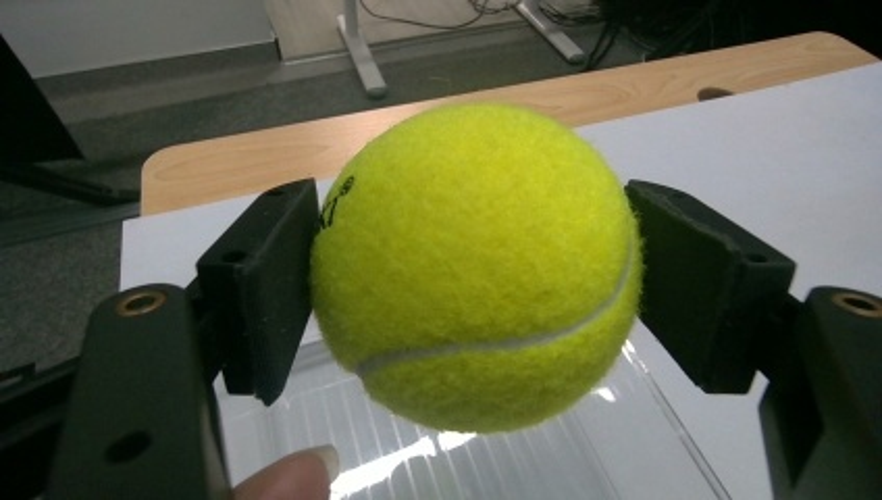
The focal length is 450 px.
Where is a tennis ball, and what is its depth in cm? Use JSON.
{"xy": [475, 269], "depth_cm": 7.8}
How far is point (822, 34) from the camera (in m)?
0.572
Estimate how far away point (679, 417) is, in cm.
24.0
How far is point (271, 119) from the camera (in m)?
1.455
